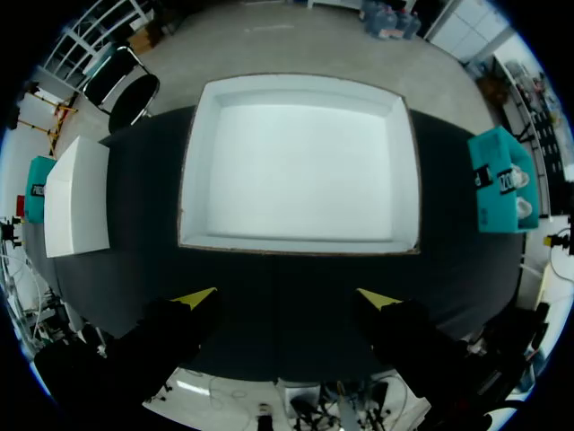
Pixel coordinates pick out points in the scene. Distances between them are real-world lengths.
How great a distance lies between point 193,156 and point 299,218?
0.706 ft

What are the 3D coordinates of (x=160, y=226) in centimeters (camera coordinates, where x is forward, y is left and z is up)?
(35.0, 28.4, -1.3)

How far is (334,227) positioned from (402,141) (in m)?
0.215

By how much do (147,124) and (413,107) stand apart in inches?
38.07

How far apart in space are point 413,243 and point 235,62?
2.952 feet

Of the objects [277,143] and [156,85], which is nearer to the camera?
[277,143]

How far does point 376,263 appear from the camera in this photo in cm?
34.8

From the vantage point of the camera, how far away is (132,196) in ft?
1.148

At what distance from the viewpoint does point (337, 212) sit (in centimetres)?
34.7

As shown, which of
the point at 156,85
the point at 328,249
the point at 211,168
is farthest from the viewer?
the point at 156,85

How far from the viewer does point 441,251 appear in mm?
348

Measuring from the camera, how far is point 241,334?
348mm

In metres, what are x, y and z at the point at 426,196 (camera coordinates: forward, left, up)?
(0.349, -0.316, 0.057)

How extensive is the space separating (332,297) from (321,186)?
0.219 metres

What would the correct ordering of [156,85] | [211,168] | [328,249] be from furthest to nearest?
[156,85], [211,168], [328,249]

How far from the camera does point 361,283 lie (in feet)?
1.142

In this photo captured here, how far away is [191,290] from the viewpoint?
0.348m

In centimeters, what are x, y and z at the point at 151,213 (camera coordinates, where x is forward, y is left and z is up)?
(35.0, 31.4, 1.7)

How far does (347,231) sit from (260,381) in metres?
0.427

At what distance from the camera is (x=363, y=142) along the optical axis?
0.349 metres

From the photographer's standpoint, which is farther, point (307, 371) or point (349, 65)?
point (349, 65)

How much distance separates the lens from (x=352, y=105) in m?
0.329

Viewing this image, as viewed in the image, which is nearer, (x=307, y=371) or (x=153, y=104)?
(x=307, y=371)
